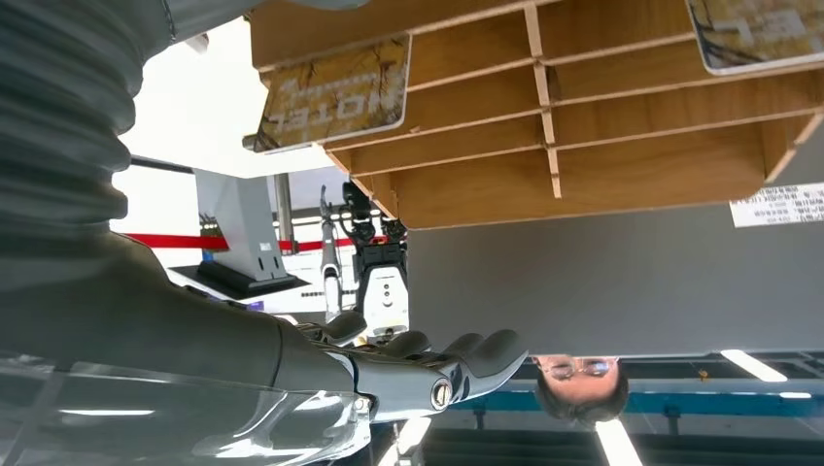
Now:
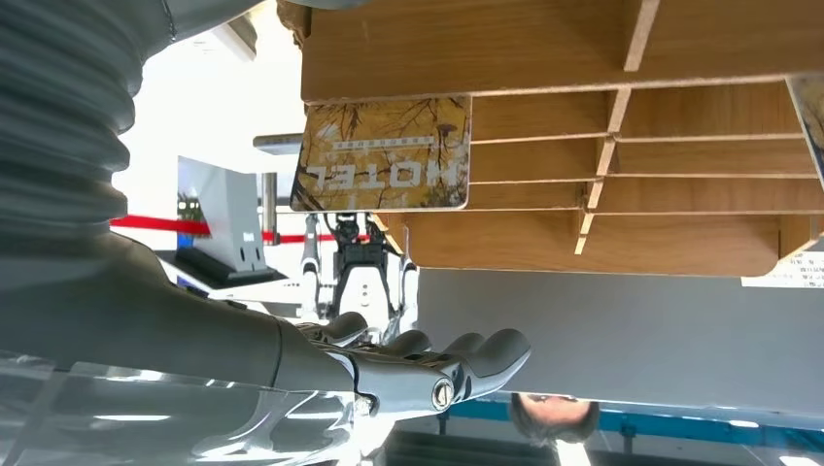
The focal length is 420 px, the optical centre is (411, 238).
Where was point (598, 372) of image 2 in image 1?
[599, 321]
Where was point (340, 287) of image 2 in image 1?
[362, 290]
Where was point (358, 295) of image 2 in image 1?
[380, 296]
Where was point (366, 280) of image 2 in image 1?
[387, 280]
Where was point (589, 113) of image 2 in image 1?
[522, 39]
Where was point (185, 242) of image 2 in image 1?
[205, 256]
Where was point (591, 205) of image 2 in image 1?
[548, 139]
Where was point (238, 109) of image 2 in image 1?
[233, 108]
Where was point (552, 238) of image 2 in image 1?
[531, 185]
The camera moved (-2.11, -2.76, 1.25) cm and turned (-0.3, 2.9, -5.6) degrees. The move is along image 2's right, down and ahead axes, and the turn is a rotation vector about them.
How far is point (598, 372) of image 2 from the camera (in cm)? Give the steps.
In image 1: (599, 321)
Lens distortion: small
Corrected for the turn = (599, 321) rotated by (0.3, -2.9, 5.6) degrees = (565, 334)
Shift in y = 334 - 372 = -38 px
Pixels from centre = 334 - 238 = 96 px
Depth = (focal length * move down - pixels from centre * move ahead) / shift = (420 * (-2.76) - 96 * 1.25) / (-38) = (-1159.2 - 120) / (-38) = -1279.2 / (-38) = 33.7 cm
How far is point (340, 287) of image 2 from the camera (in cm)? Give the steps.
In image 1: (362, 290)
Lens distortion: small
Corrected for the turn = (362, 290) rotated by (0.3, -2.9, 5.6) degrees = (336, 282)
Shift in y = 282 - 287 = -5 px, too small to triangulate
Depth: about 239.1 cm
